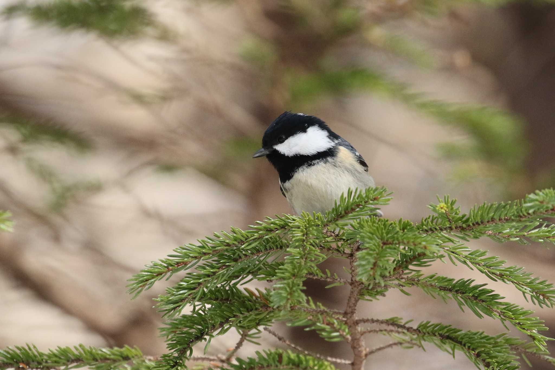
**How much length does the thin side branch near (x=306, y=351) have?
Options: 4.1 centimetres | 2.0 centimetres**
4.1 centimetres

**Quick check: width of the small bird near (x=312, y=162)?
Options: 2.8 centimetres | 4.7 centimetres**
4.7 centimetres

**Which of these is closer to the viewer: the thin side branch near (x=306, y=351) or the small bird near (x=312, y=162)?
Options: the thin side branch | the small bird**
the thin side branch

